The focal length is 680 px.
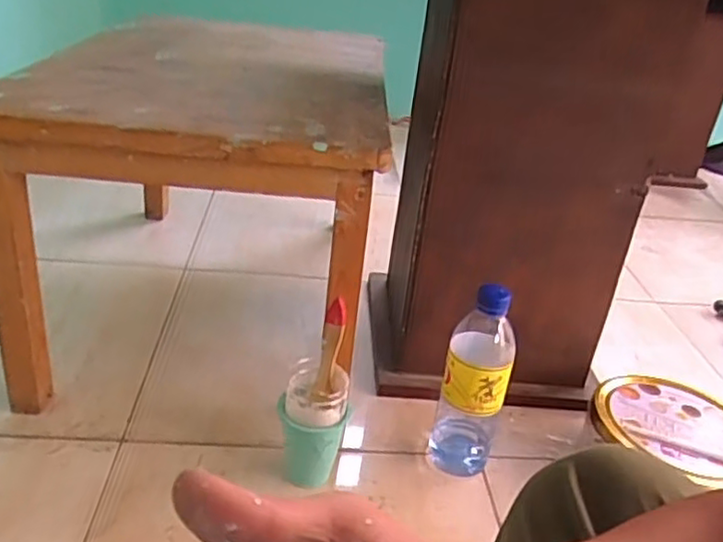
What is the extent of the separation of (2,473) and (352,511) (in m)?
0.588

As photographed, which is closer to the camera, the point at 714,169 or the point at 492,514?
the point at 492,514

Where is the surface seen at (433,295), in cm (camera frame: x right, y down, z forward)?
(8.5, 2.9, 80.1)

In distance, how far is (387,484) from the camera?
0.717m

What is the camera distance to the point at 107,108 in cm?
66.7

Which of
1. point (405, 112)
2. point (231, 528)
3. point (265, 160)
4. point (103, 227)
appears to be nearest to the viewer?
point (231, 528)

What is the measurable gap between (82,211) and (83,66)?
1.697ft

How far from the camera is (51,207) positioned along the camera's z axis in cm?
122.2

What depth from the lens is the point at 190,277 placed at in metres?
1.092

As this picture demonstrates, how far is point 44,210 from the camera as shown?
122.4 centimetres

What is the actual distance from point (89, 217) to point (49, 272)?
234mm

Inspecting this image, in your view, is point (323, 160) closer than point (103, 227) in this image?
Yes

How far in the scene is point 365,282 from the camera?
109.0 cm

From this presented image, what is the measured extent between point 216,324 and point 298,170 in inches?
17.57

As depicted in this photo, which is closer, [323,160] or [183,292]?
[323,160]

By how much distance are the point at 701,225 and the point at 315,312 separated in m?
1.057

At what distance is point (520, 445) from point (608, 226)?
0.271 metres

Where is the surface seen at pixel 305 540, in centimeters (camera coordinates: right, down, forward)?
(-1.8, 8.6, 21.7)

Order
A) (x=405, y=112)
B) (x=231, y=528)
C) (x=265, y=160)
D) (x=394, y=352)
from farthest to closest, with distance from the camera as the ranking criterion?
(x=405, y=112), (x=394, y=352), (x=265, y=160), (x=231, y=528)

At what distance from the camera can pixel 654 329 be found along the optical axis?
1.070 m

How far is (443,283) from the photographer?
2.588ft

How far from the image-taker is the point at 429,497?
701mm

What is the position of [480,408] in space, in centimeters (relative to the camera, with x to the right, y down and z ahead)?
(12.0, 14.0, 68.9)
